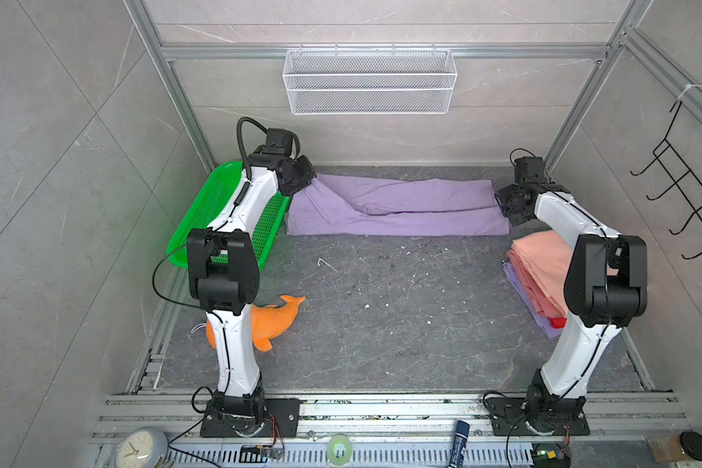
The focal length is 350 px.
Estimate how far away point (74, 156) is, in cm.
67.9
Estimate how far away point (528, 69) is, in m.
0.991
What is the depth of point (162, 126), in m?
0.992
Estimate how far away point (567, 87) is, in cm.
104.1
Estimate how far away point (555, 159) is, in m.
1.222
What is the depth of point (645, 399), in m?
0.789
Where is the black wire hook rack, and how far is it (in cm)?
(666, 151), 77.3 cm
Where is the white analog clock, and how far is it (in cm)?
(148, 447), 68.1 cm
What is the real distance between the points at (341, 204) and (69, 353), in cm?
66.6
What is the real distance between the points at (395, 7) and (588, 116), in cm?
67.9
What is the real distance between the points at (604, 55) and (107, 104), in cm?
121.9
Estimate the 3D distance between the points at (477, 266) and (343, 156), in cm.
57.9
